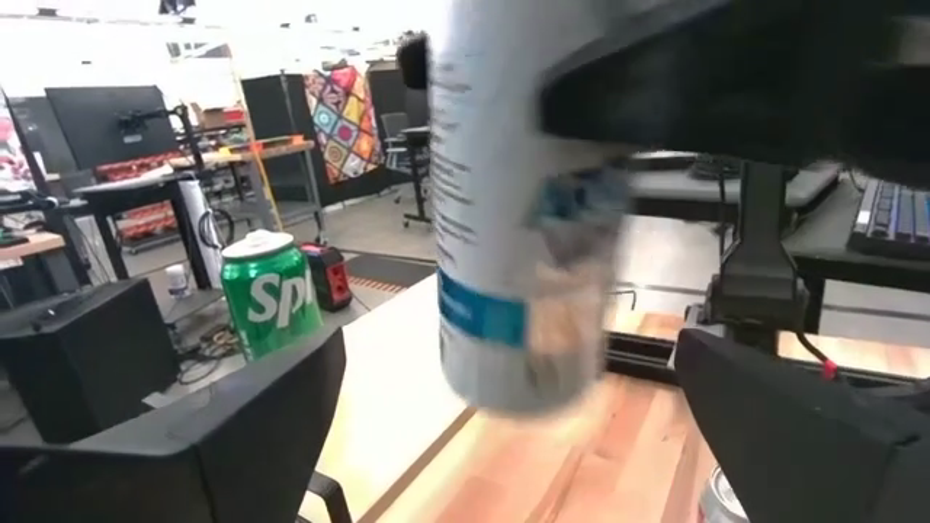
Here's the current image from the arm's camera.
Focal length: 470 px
If the picture were mirrored vertically, on which side of the green can near (272, 304) would the white can near (528, 193) show up, right or left?
Answer: right
A speaker who always confuses left and right asks for 'the left one' of the green can near (272, 304) and the white can near (528, 193) in this picture. Which do they actually want, the green can near (272, 304) or the white can near (528, 193)?
Answer: the white can
Would the green can near (272, 304) need a longer hook than the white can near (528, 193) to pull it in to the camera?
Answer: yes
Would `dist(the green can near (272, 304)) < dist(the white can near (528, 193))` evaluate to true, with dist measured from the camera?
Answer: no
